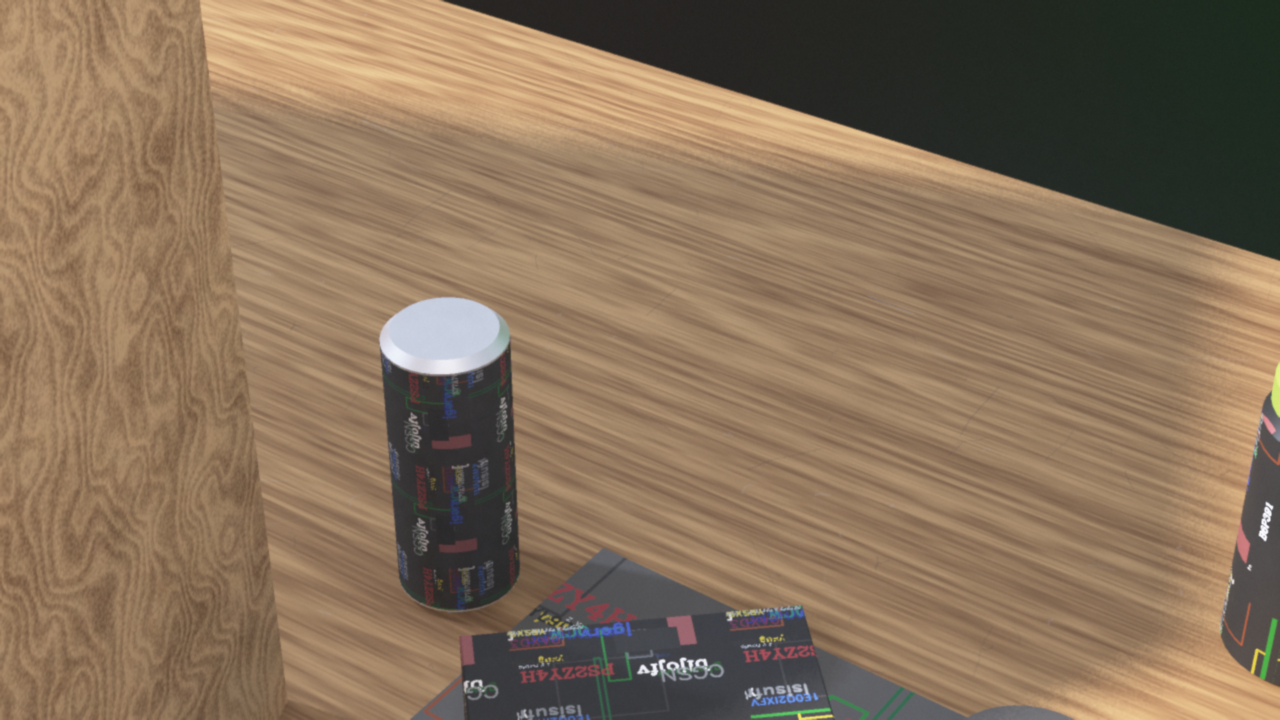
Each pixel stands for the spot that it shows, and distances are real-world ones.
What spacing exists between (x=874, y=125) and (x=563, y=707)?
1.996 meters

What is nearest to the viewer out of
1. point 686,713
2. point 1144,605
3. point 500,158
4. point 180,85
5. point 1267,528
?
point 180,85

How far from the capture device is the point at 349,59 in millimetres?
1399

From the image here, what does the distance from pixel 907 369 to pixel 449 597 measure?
0.928 feet

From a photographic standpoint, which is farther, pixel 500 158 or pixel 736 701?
pixel 500 158

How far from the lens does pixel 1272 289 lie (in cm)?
118.9

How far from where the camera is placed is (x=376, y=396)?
3.653ft

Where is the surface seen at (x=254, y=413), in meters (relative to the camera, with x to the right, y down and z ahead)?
(-0.187, 0.026, 1.102)

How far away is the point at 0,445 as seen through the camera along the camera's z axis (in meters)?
0.656

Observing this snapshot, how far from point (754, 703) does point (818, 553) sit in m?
0.192

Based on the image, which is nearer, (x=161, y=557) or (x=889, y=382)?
(x=161, y=557)

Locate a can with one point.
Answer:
(451, 453)

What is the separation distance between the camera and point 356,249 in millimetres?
1222

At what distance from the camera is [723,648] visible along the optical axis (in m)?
0.856

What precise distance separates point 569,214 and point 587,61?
7.01 inches

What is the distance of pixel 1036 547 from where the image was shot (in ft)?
3.344

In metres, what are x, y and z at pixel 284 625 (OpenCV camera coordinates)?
(-0.153, 0.114, 0.978)

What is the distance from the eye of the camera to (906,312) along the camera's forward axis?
1.172 m
